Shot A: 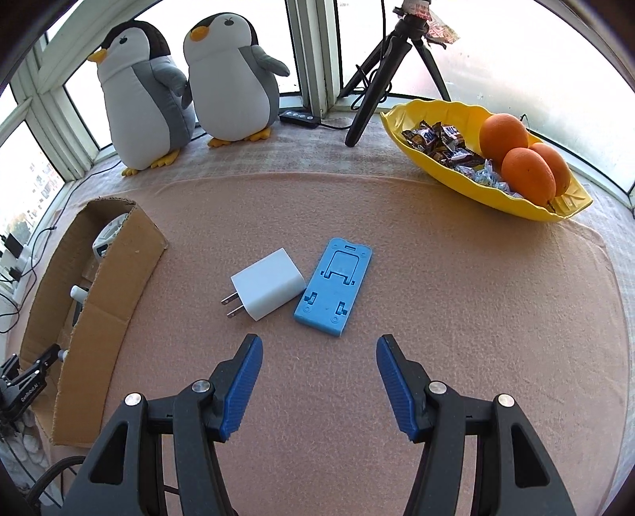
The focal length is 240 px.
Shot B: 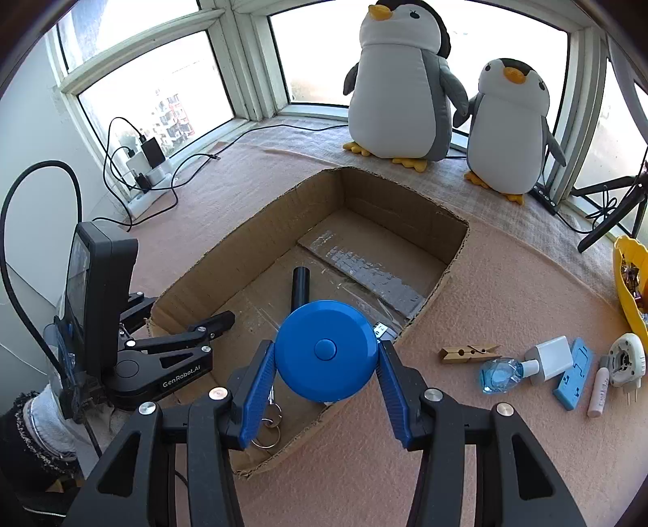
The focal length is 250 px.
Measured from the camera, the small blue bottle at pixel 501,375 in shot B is 15.7 centimetres away.
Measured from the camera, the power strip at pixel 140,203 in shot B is 39.9 centimetres away.
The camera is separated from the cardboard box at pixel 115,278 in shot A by 16.2 centimetres.
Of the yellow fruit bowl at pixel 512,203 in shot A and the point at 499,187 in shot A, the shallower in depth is the yellow fruit bowl at pixel 512,203 in shot A.
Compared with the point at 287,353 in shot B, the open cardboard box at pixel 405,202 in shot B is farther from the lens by 12.3 centimetres.
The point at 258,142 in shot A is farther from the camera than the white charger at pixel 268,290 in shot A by 13.9 centimetres.
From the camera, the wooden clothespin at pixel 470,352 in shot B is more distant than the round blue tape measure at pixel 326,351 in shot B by 7.2 centimetres.
